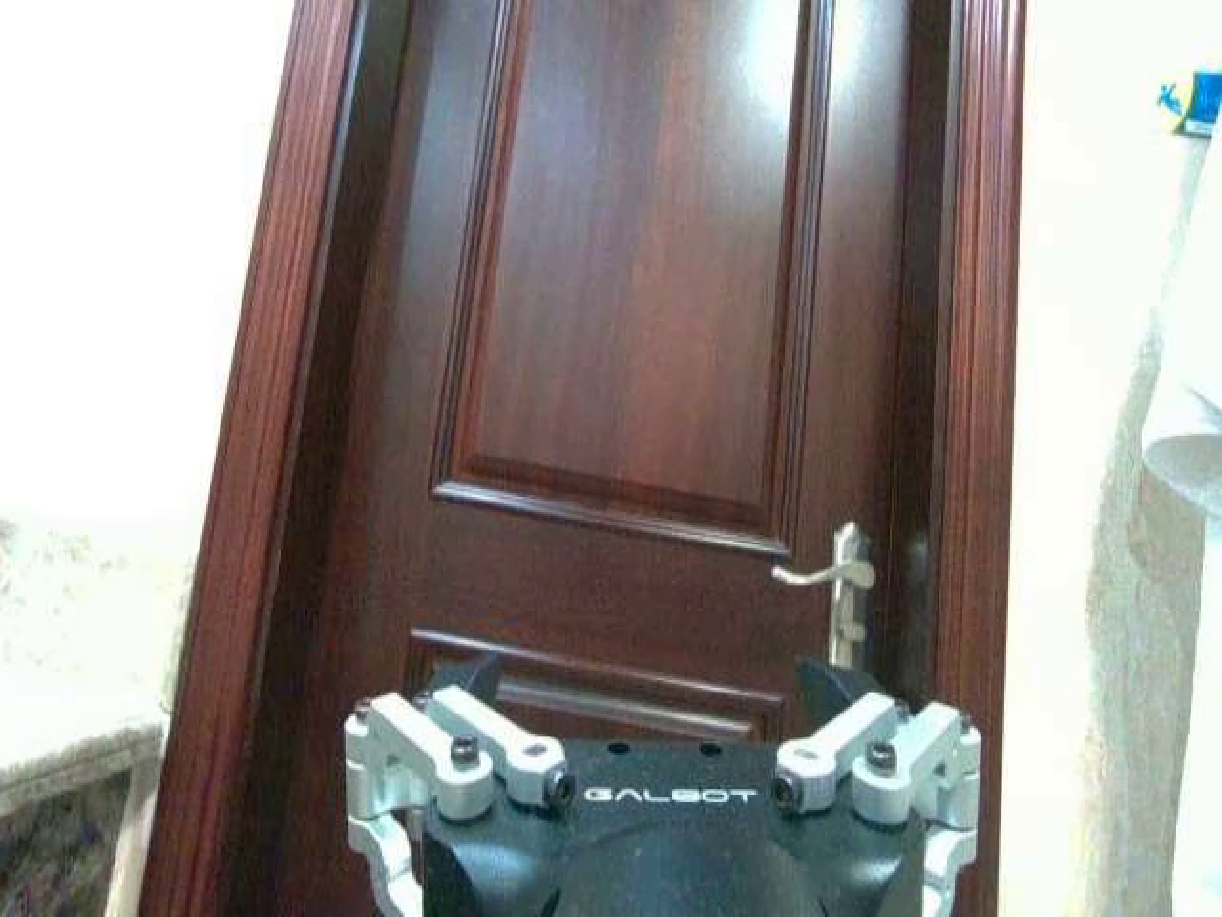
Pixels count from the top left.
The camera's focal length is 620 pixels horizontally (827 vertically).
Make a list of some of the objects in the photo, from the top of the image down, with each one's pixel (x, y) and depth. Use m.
brown wooden door: [625, 306]; 0.776 m
marble countertop: [56, 736]; 0.502 m

